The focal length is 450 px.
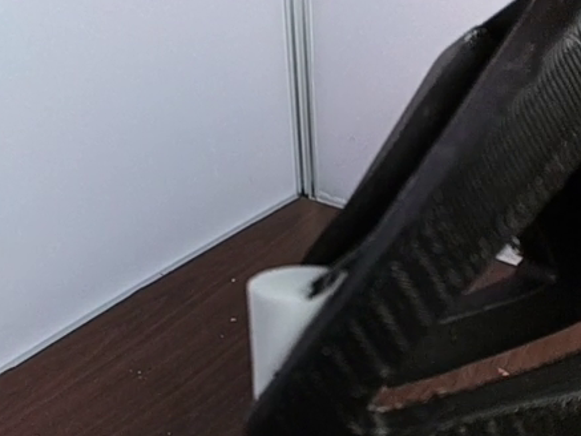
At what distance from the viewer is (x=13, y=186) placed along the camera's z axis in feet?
1.570

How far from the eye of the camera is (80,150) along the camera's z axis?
21.21 inches

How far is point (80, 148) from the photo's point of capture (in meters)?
0.538

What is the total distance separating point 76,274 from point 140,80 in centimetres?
28.2

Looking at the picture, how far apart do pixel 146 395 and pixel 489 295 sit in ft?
1.459

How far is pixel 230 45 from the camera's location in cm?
68.6

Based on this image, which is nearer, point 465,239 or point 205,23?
point 465,239

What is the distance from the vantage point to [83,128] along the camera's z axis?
1.755 ft

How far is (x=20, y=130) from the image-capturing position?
1.543ft

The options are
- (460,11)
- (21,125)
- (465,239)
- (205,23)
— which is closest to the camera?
(465,239)

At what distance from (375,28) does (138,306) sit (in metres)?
0.561

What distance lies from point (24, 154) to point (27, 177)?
1.12 inches

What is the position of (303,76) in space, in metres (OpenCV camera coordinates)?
(0.024, -0.263, 0.803)

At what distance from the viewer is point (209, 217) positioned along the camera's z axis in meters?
0.742

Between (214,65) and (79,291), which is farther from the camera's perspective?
(214,65)

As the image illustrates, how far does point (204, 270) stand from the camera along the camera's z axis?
0.658 meters

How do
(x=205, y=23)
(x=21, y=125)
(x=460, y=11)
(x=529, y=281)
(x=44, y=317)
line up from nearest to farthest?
(x=529, y=281), (x=21, y=125), (x=44, y=317), (x=460, y=11), (x=205, y=23)

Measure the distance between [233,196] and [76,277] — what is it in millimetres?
306

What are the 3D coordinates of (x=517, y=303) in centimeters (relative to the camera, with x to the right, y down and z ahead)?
(4.7, 1.7, 8.3)

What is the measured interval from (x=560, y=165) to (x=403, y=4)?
694 mm

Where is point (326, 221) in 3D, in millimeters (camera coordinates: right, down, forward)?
(62, 6, 771)

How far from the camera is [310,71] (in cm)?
80.0
